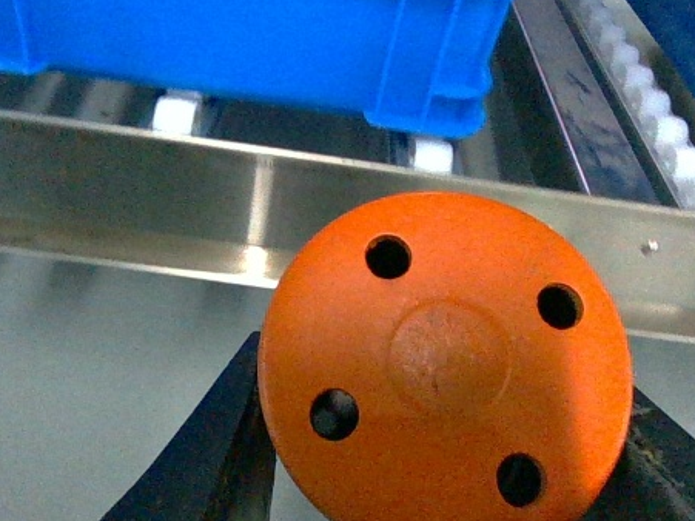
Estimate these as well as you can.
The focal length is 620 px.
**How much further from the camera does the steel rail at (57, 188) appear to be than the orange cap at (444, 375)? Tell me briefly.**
The gap is 215 millimetres.

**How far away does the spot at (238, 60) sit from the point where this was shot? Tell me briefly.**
312 millimetres or so.

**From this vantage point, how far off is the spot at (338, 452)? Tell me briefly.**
Looks like 71 millimetres.

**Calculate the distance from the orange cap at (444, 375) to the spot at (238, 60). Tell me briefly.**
276 millimetres

